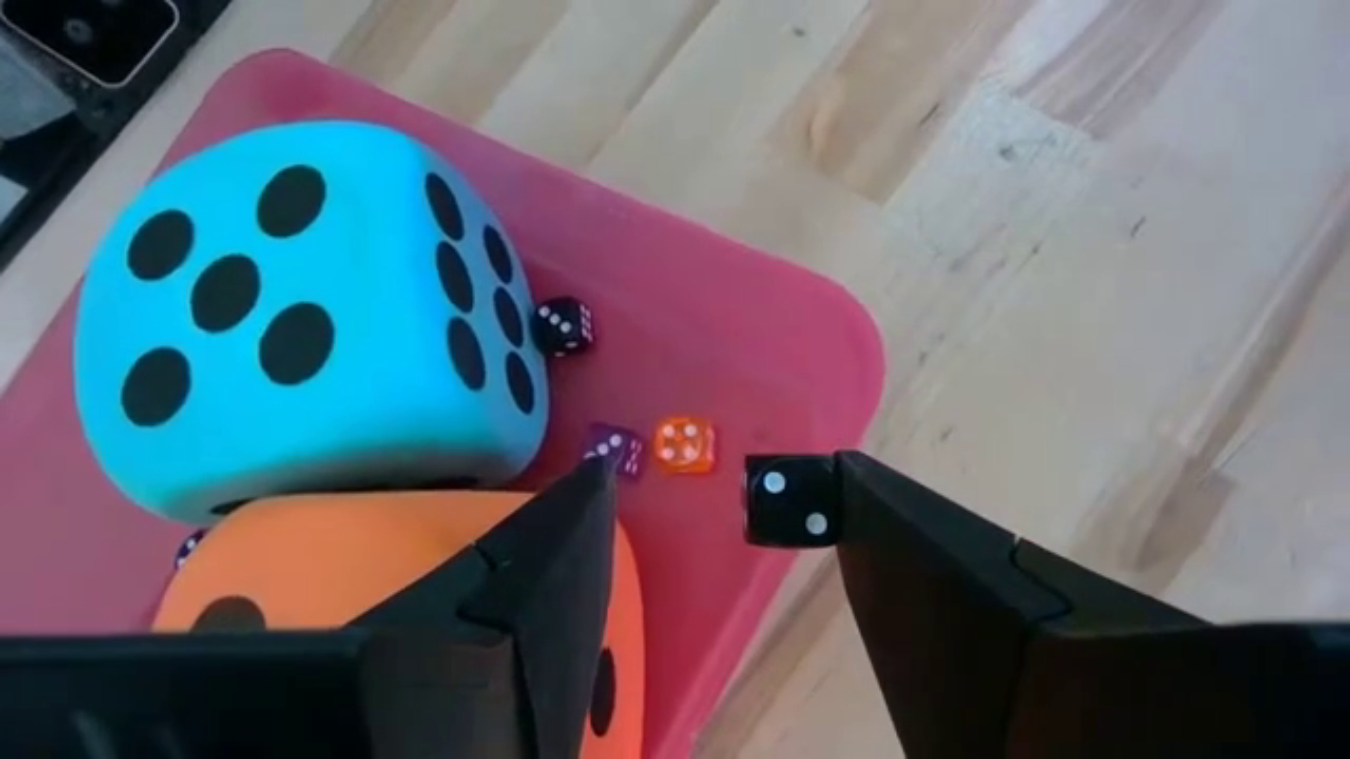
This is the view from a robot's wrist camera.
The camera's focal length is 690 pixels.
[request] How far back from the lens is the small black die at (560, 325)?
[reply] 198mm.
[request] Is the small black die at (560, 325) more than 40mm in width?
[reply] no
